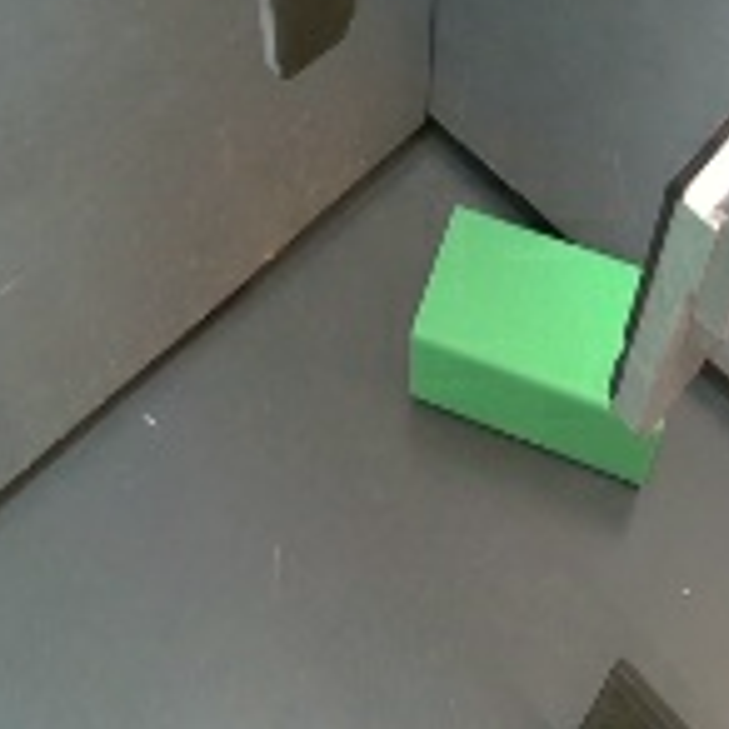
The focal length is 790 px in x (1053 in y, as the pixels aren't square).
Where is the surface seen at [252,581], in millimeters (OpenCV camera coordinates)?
(-43, 63, 306)

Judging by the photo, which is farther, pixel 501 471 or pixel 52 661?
pixel 501 471

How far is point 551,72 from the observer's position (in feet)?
1.210

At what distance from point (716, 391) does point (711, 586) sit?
0.231 ft

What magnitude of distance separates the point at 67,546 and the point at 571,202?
247mm

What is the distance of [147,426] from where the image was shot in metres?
0.340

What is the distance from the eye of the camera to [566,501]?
0.314 metres

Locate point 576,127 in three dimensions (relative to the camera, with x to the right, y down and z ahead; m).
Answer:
(0.100, -0.084, 0.361)

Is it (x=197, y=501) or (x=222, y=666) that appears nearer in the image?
(x=222, y=666)

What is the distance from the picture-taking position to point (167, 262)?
34.7 cm

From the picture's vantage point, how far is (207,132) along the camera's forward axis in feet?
1.154

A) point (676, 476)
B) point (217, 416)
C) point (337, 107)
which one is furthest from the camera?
point (337, 107)

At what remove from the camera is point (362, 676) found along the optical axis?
0.941 ft

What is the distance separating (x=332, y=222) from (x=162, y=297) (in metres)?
0.089

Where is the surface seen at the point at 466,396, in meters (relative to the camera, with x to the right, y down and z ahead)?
(0.042, 0.010, 0.321)

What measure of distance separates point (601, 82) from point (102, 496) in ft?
0.851

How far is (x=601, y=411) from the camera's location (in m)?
0.295

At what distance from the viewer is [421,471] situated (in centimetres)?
32.4

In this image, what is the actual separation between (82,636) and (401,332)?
0.161 metres

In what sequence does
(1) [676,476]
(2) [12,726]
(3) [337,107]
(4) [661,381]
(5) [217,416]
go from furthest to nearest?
(3) [337,107], (5) [217,416], (1) [676,476], (2) [12,726], (4) [661,381]

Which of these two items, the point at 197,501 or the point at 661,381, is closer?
the point at 661,381

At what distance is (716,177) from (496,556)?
0.214 m

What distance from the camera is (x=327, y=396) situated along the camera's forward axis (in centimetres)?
34.3
